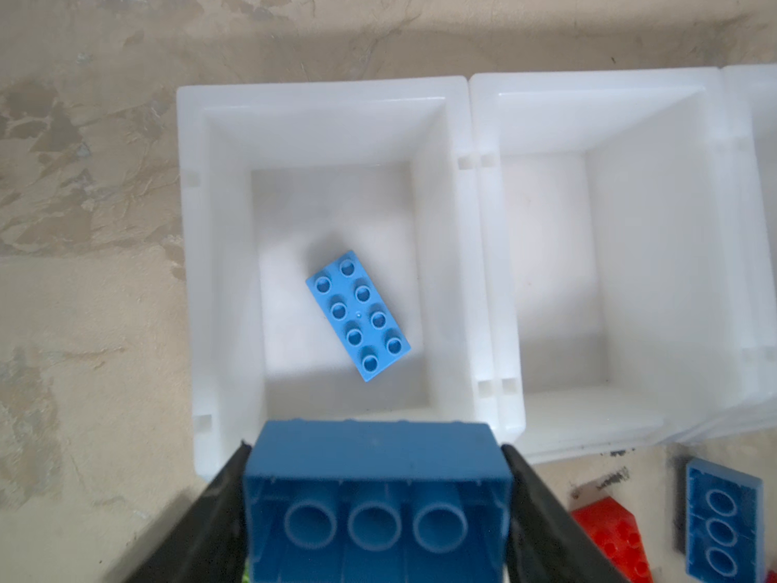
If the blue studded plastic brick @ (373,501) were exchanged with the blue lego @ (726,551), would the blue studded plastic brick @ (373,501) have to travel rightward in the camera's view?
Yes.
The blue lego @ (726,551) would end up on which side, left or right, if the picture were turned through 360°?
Right.
